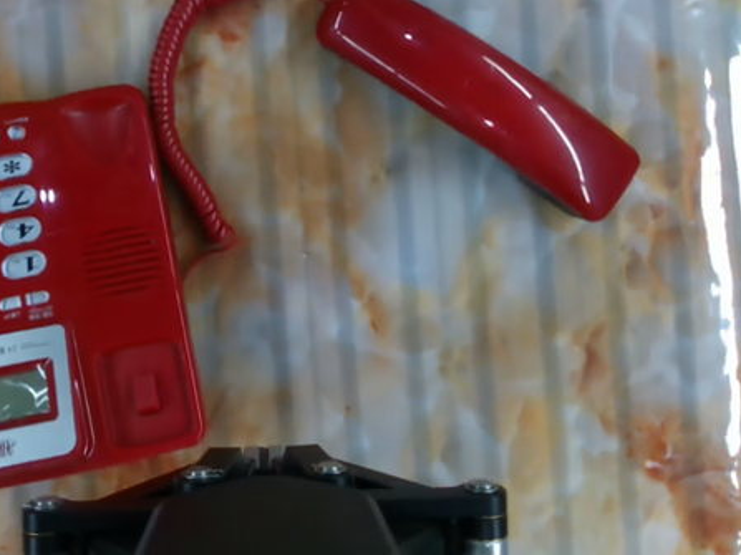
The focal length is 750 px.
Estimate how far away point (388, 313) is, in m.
0.449
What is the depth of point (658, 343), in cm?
45.0
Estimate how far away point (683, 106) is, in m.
0.448
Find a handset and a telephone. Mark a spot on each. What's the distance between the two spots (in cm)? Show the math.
Handset: at (479, 93), depth ≈ 40.2 cm
Telephone: at (32, 282), depth ≈ 40.2 cm
Difference in the image plane ≈ 26.0 cm
Depth difference = 40.2 − 40.2 = 0.0 cm
Straight-line distance = √(difference in the image plane² + depth difference²) = √(26.0² + 0.0²) = 26.0 cm
